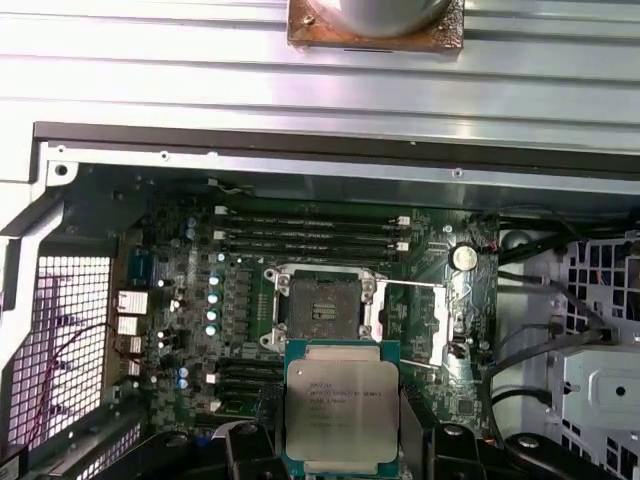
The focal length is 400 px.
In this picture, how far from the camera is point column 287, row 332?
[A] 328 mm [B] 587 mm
A
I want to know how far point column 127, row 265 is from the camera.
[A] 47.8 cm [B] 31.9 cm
B
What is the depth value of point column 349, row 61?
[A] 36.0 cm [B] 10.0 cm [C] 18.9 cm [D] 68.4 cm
A
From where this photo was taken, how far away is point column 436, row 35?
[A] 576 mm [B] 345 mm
B
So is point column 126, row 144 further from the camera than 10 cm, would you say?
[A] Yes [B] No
A
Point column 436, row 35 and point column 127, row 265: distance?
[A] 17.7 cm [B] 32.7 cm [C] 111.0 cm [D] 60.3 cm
B
